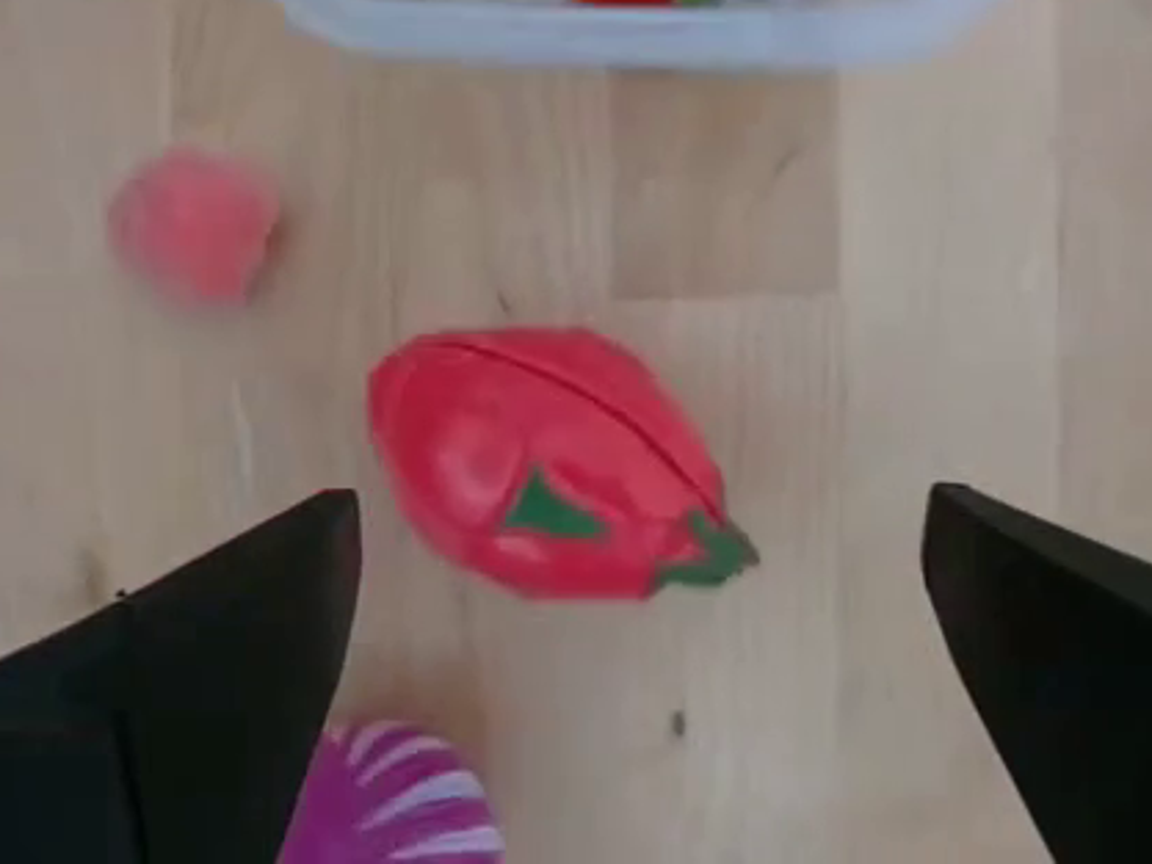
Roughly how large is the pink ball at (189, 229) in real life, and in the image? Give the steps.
Actual size: about 2.7 cm
Edges: (161, 286), (224, 160)
Apparent size = sqrt((224 - 161)^2 + (286 - 160)^2) = 141 px
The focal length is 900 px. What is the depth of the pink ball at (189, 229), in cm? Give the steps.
Distance from the camera = focal length * actual size / apparent size = 900 * 2.7 / 141 = 17.2 cm
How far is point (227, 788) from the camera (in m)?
0.074
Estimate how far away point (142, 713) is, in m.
0.061
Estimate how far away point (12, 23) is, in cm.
19.1
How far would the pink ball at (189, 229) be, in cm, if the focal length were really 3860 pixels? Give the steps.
Distance from the camera = focal length * actual size / apparent size = 3860 * 2.7 / 141 = 73.9 cm
